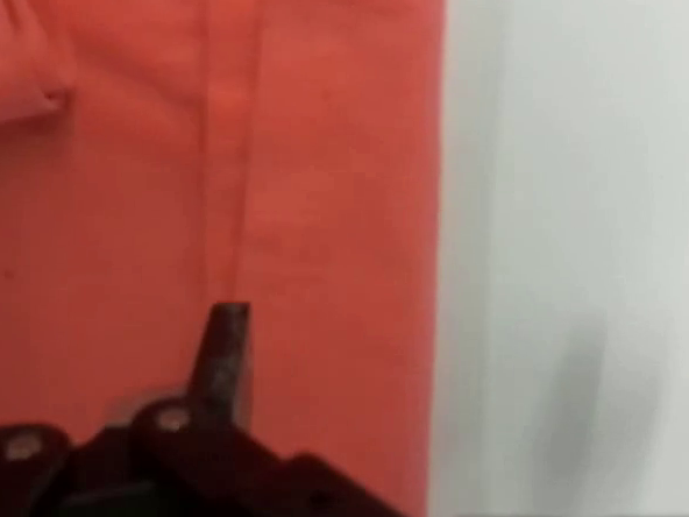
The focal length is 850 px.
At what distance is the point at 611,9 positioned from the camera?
0.18 metres

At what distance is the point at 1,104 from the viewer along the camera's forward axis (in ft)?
0.57

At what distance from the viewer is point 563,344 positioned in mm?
213

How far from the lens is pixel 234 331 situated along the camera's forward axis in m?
0.14

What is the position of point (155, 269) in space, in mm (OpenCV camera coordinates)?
(-43, 2, 194)

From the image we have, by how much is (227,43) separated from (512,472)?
0.13 metres

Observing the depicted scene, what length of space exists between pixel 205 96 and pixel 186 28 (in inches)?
0.58

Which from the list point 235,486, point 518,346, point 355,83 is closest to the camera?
point 235,486

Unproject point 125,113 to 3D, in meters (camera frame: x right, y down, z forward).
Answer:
(-0.049, -0.032, 0.186)

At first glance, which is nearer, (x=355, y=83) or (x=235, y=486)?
(x=235, y=486)

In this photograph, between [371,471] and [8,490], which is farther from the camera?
[371,471]

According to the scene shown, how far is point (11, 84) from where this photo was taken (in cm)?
17.3

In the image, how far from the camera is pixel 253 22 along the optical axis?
17.9 centimetres

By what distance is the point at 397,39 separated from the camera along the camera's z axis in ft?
0.58

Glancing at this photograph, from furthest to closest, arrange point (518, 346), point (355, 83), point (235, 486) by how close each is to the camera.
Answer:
1. point (518, 346)
2. point (355, 83)
3. point (235, 486)

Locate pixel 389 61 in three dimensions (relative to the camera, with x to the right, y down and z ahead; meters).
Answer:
(0.009, -0.041, 0.178)

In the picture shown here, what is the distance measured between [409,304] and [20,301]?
89 millimetres

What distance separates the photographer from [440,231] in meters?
0.20

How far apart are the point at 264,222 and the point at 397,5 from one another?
54mm

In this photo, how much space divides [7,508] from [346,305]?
0.336ft

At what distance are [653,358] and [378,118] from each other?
0.10m

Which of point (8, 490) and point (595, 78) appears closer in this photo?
point (8, 490)

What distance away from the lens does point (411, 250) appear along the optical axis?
0.19m
